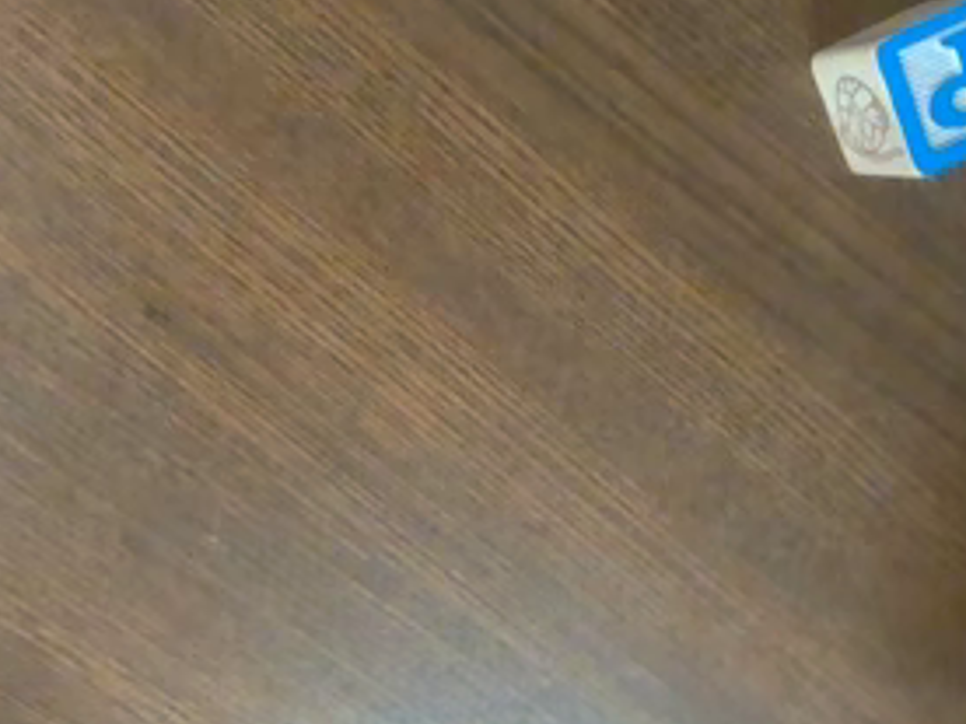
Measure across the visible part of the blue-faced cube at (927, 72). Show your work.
Real span ≈ 3.2 cm
Edge pixels: (907, 12), (957, 161)
Apparent span = sqrt((957 - 907)^2 + (161 - 12)^2) = 157 px
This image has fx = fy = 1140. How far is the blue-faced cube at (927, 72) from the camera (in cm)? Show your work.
Distance from the camera = focal length * real span / apparent span = 1140 * 3.2 / 157 = 23.2 cm
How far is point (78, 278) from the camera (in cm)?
26.2
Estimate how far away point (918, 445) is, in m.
0.276
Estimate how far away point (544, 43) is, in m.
0.256
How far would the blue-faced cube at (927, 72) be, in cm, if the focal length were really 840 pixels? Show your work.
Distance from the camera = focal length * real span / apparent span = 840 * 3.2 / 157 = 17.1 cm
